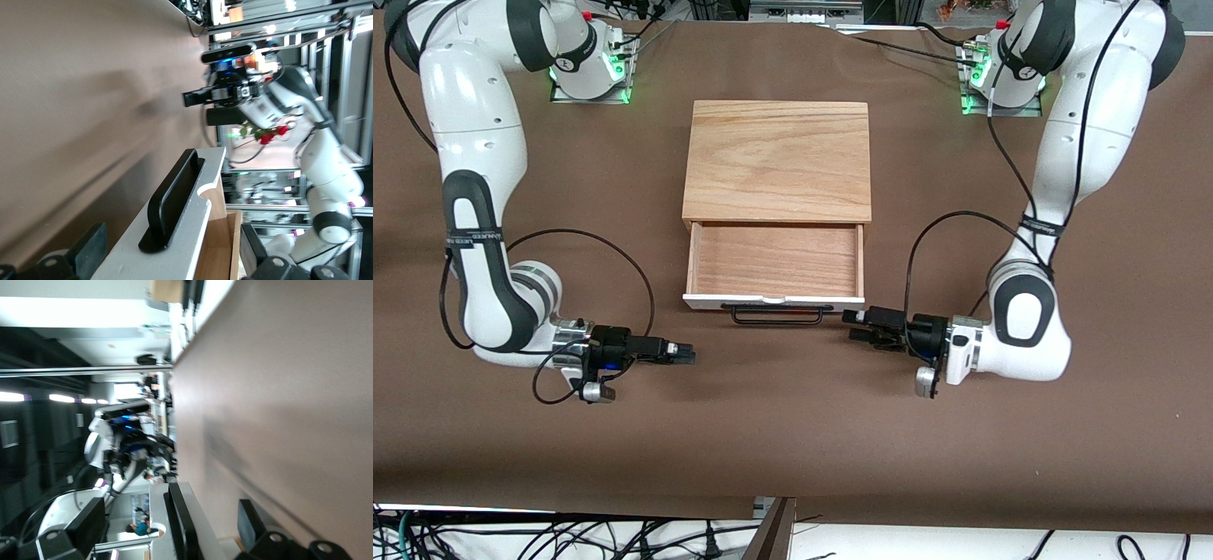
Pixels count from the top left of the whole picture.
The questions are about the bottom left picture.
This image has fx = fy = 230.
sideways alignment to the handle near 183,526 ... 0.8 centimeters right
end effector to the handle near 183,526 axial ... 2.5 centimeters
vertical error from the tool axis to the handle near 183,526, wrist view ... 3.3 centimeters down
